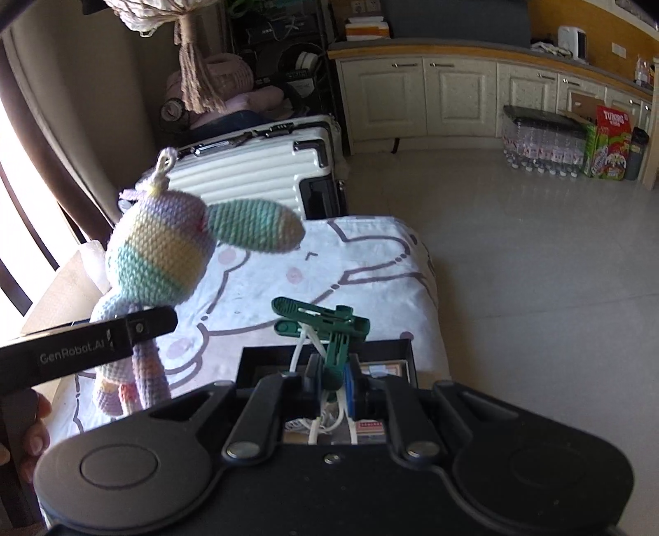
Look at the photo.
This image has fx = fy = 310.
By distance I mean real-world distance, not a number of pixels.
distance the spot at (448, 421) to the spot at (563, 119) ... 1486 mm
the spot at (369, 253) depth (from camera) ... 538 mm
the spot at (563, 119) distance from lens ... 911 mm
